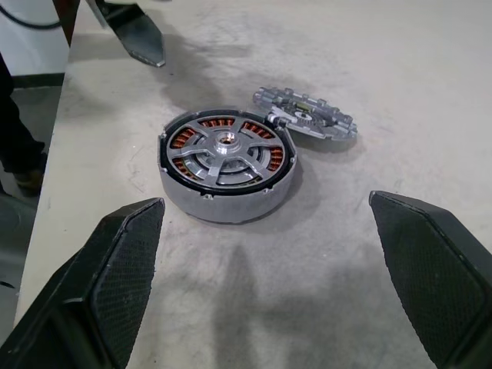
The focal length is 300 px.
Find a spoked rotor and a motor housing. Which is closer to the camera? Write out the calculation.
Spoked rotor: pixel (228, 152), depth ≈ 20.7 cm
Motor housing: pixel (202, 202), depth ≈ 18.1 cm
Compare the depths: 18.1 < 20.7
Answer: motor housing
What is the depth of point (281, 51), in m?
0.38
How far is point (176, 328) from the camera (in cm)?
15.2
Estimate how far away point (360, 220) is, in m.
0.20
